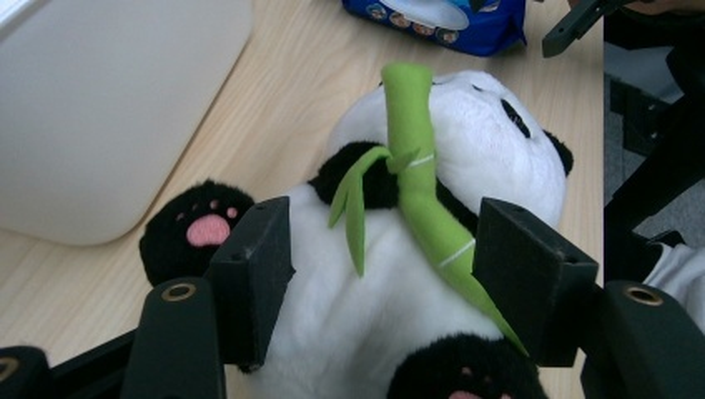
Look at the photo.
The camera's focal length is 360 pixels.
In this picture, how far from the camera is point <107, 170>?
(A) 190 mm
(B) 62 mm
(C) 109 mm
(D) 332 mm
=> A
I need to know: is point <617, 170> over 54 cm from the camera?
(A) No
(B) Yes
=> B
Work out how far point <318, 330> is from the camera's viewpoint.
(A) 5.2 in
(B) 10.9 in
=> A
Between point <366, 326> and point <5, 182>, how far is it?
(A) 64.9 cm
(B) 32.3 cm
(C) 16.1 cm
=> C
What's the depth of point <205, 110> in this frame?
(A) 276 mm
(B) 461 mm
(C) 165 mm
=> A
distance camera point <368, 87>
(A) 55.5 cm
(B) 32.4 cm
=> B
